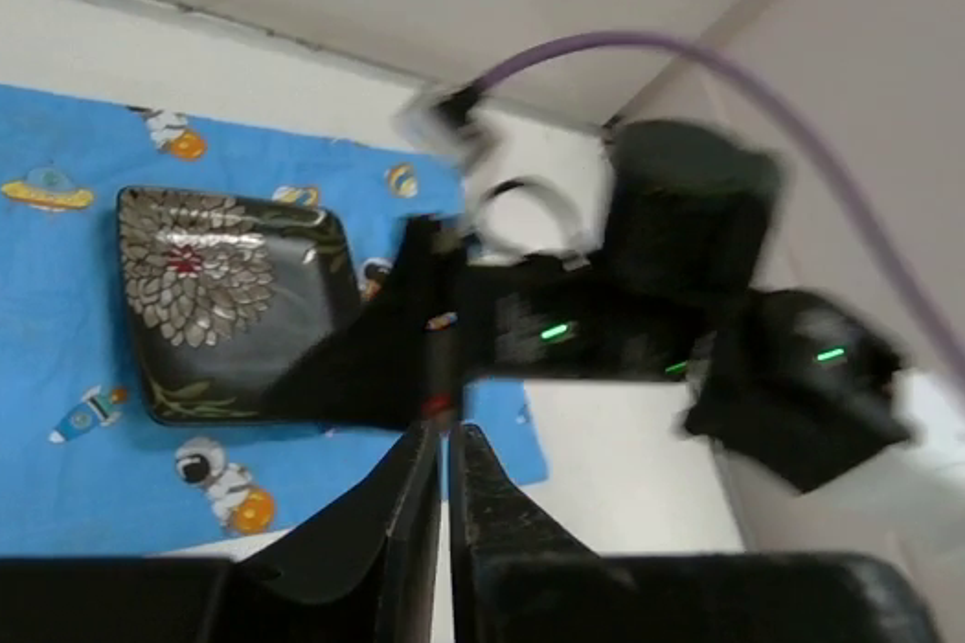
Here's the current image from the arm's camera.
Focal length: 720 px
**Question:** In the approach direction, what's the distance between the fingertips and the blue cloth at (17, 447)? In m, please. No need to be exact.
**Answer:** 0.16

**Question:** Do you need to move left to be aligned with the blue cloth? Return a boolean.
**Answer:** true

